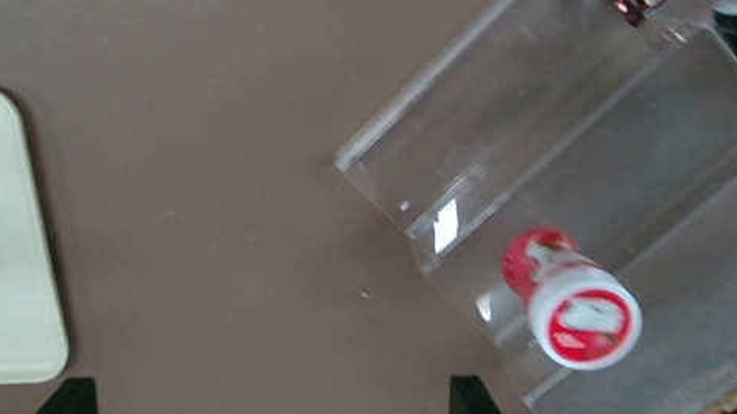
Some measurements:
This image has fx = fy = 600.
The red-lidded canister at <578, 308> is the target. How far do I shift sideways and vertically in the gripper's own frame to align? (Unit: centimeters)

14.9 centimeters right, then 3.8 centimeters down.

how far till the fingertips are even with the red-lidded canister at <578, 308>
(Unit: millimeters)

About 159 millimeters.

